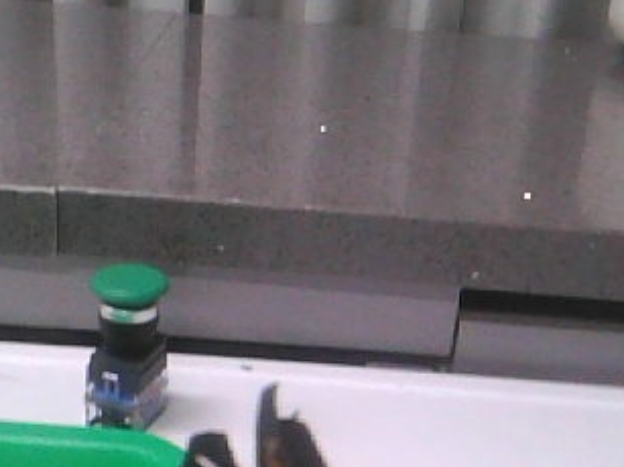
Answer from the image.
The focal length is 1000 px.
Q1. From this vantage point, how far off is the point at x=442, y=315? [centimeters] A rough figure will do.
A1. It's about 57 centimeters away.

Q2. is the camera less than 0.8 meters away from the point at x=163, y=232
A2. Yep.

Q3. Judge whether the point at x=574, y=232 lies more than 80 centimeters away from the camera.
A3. Nope.

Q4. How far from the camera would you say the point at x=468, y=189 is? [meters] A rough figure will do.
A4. Roughly 0.59 meters.

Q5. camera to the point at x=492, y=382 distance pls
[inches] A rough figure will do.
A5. 22 inches from the camera.

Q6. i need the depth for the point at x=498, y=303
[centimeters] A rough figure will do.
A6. About 57 centimeters.

